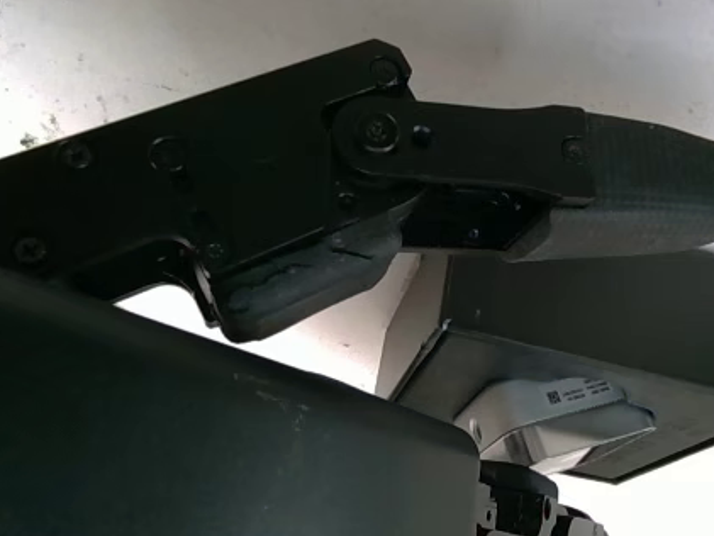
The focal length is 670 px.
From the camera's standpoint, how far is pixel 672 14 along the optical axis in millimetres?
108

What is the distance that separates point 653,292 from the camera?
0.14 m

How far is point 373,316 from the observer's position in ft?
0.66

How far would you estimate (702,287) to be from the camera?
14.7cm

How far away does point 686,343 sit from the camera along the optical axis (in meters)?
0.14
